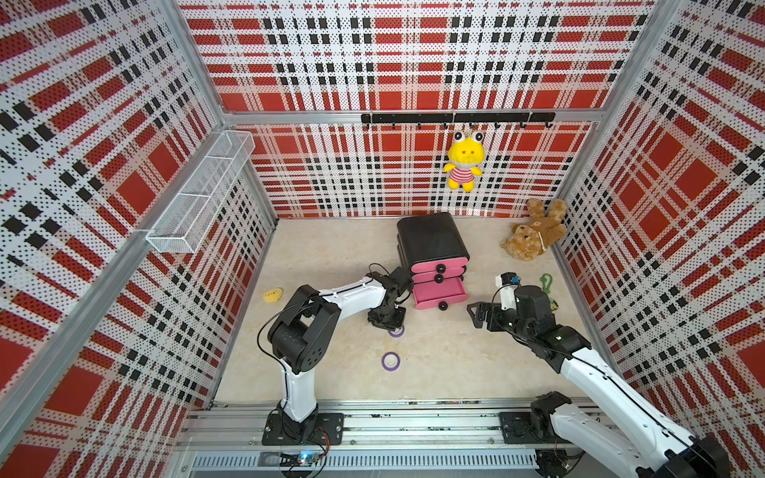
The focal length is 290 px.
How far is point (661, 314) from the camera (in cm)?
74.9
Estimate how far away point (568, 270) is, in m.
1.14
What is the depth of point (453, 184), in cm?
104.6
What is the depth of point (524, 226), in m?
1.07
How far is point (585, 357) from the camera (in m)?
0.53
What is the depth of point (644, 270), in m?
0.80
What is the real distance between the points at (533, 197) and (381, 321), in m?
0.82
